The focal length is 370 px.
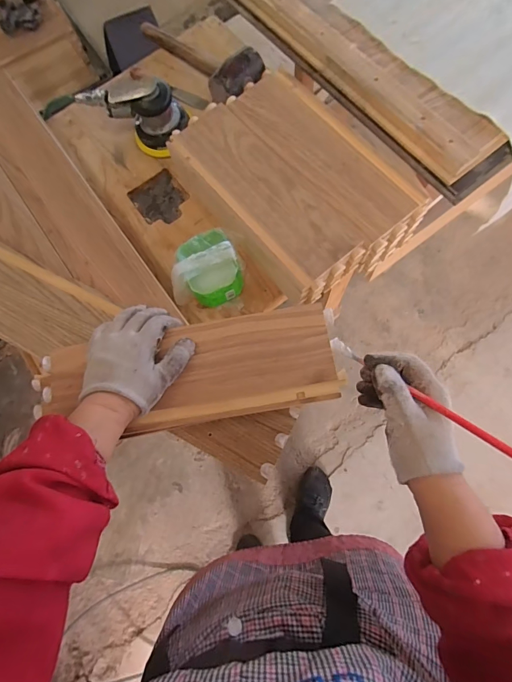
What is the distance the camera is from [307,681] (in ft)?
0.758

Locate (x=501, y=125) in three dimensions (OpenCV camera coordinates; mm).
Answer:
(412, -362, 616)

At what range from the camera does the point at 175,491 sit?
51.08 inches

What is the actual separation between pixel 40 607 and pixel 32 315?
0.362m

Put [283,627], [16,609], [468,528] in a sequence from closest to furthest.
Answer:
[16,609] → [468,528] → [283,627]

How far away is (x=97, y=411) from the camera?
369mm

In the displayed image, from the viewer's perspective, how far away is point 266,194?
55.5 centimetres

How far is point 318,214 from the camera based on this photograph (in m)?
0.538

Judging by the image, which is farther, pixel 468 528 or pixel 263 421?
pixel 263 421

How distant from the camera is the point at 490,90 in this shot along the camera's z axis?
0.638 metres

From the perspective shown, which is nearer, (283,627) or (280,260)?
(283,627)

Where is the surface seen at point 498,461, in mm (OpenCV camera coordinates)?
(841, 417, 1272)

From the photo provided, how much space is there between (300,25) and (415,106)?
0.874ft

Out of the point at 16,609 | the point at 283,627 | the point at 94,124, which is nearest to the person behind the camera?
the point at 16,609

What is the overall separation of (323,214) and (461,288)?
3.930ft

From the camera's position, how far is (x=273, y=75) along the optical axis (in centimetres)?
62.0

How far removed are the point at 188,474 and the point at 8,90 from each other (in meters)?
1.149

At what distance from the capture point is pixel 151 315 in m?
0.443

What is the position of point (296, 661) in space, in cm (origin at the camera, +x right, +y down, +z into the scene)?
(2.8, 22.7, 26.0)

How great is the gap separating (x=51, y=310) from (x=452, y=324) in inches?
55.14

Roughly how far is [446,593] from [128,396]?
32.8 centimetres

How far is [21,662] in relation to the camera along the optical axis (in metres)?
0.225
